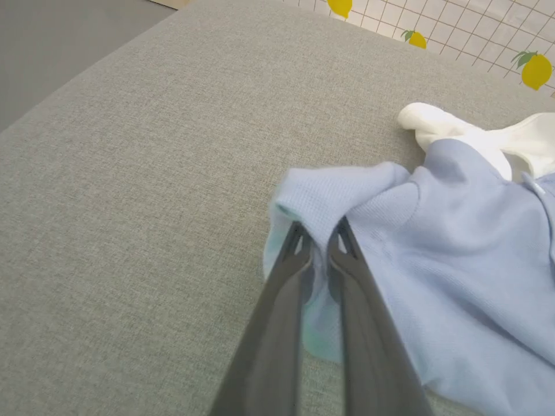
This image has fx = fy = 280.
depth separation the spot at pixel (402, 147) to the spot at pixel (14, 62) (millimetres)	583
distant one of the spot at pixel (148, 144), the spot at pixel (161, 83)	spot at pixel (161, 83)
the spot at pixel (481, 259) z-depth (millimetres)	150
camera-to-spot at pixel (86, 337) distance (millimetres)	161
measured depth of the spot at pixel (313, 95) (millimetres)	254
